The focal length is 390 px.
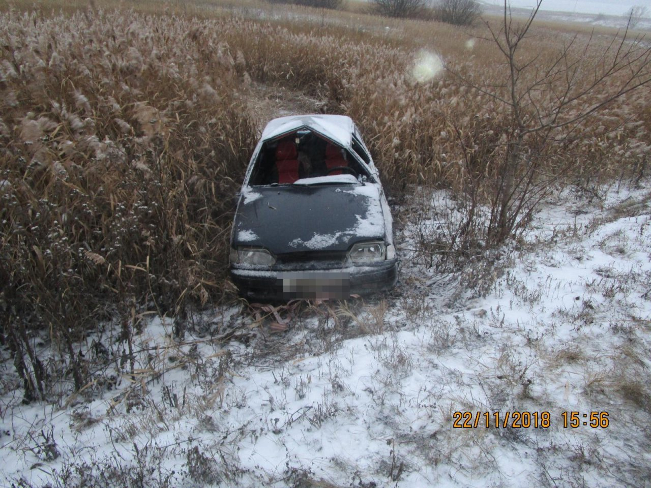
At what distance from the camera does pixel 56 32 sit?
629 cm

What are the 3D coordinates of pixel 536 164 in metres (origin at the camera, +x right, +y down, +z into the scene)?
(2.26, -0.85, 4.14)

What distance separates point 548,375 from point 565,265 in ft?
5.56

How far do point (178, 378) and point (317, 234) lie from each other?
1565mm

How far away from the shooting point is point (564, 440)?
6.87 feet

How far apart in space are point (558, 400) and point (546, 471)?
0.51m

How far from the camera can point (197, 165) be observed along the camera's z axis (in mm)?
4473

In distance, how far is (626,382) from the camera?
238cm

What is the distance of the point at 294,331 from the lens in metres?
3.39

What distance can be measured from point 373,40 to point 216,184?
10972mm

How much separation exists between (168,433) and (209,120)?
4.14 metres

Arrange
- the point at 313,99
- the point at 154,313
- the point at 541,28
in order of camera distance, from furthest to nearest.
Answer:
1. the point at 541,28
2. the point at 313,99
3. the point at 154,313

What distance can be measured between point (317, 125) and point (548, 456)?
3432mm

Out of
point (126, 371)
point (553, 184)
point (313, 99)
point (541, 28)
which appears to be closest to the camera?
point (126, 371)

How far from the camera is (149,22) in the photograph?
26.4ft

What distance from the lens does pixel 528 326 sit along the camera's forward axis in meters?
3.01

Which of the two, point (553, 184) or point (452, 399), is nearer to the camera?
point (452, 399)

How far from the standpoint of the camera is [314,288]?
323cm

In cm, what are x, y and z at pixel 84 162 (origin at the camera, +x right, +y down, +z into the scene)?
(-250, -84, 402)

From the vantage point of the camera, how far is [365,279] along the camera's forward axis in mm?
3246

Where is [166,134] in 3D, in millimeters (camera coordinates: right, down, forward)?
(-1699, -1172, 4141)

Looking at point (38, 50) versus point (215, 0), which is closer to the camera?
point (38, 50)

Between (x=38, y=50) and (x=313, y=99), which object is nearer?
(x=38, y=50)
